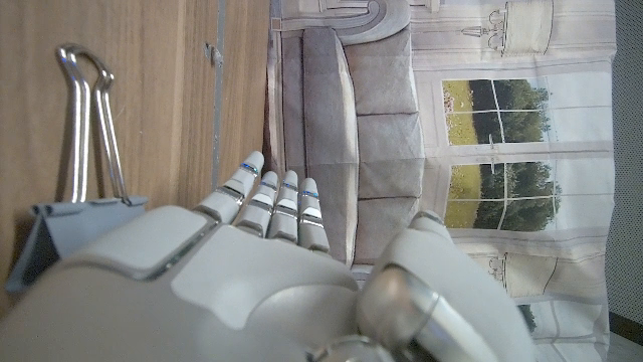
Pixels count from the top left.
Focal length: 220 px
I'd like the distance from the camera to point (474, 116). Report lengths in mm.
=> 522 mm.
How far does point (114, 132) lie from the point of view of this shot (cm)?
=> 12.5 cm.
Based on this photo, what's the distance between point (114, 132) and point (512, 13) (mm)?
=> 784 mm.
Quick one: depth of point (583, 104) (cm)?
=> 52.9 cm.
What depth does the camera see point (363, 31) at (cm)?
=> 52.9 cm.
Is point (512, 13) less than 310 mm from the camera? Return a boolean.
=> False
